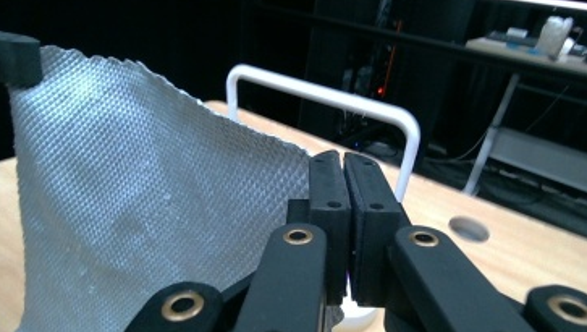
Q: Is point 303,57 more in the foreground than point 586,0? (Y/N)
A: N
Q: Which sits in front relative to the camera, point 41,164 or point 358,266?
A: point 358,266
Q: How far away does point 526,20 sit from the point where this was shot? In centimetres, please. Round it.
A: 158
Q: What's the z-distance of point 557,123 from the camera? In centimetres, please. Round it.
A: 160
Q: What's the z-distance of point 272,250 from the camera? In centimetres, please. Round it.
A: 7
